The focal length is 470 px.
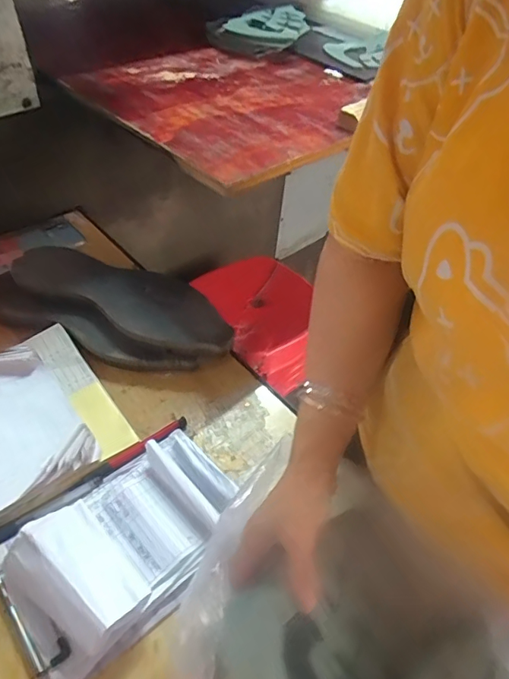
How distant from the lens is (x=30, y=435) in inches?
19.83

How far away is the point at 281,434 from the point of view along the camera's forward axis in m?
0.535

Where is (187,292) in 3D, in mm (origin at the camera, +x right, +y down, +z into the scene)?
(-89, -62, 631)

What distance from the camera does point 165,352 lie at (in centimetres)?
56.6

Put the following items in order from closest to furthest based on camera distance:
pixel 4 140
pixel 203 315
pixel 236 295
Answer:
pixel 203 315 → pixel 4 140 → pixel 236 295

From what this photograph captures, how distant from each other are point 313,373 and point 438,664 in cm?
22.9

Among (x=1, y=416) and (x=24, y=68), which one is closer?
(x=1, y=416)

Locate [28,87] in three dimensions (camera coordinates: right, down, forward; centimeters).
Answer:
(-31.7, -35.3, 66.5)

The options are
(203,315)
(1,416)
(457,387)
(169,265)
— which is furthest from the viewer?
(169,265)

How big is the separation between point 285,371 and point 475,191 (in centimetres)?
77.8

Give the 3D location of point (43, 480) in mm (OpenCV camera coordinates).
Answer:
(-204, 136, 459)

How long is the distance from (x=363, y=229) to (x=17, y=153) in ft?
2.039

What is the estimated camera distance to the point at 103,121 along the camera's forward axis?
78.7 centimetres

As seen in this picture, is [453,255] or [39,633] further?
[39,633]

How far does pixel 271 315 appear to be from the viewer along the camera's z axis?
3.312 feet

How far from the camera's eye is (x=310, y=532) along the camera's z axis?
372 millimetres

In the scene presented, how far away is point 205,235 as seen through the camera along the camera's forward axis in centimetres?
116.5

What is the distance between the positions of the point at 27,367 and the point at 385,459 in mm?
406

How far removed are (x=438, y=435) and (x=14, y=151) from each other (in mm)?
713

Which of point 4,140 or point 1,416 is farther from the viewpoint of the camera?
point 4,140

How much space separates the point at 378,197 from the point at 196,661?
0.334 metres

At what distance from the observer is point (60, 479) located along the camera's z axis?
469 millimetres

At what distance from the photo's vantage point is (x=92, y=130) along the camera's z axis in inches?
30.85
